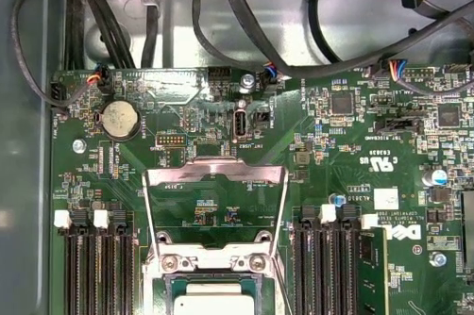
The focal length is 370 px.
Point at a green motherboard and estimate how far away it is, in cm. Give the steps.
Pixel: (354, 169)
Endpoints: (51, 236), (469, 238)
Size in the image = sqrt((469 - 51)^2 + (238 - 236)^2) = 418 px
Real size: about 22.7 cm
Distance = focal length * real size / size in the image = 370 * 22.7 / 418 = 20.1 cm
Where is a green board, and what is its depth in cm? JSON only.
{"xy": [330, 129], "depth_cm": 20.6}
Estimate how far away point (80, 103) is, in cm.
21.1
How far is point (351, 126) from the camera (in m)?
0.20
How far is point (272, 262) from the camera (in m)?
0.20
